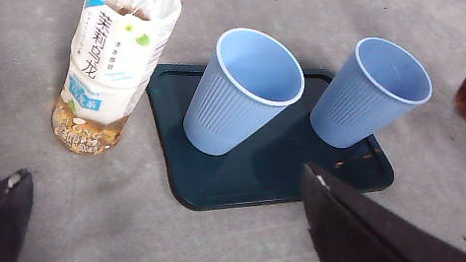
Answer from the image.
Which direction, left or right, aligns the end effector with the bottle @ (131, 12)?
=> left
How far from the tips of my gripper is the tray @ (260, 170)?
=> 34 cm
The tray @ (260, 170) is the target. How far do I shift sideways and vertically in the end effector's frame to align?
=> 9 cm right, then 17 cm down
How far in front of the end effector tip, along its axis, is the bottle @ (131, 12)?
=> 16 cm
